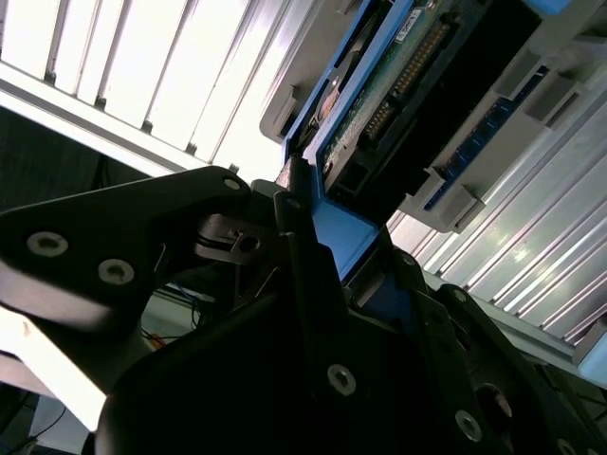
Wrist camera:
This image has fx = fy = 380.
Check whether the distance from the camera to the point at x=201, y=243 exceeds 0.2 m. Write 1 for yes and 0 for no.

0

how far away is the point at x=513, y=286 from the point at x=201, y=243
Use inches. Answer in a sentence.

The point at x=201, y=243 and the point at x=513, y=286 are 15.9 in apart.

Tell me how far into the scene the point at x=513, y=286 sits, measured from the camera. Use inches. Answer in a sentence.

Seen from the camera, the point at x=513, y=286 lies at a depth of 16.0 in.

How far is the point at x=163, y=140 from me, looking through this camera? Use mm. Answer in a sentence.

The point at x=163, y=140 sits 322 mm from the camera.

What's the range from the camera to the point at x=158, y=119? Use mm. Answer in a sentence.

The point at x=158, y=119 has a depth from the camera of 313 mm.

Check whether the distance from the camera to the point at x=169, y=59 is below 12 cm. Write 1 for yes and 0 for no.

0

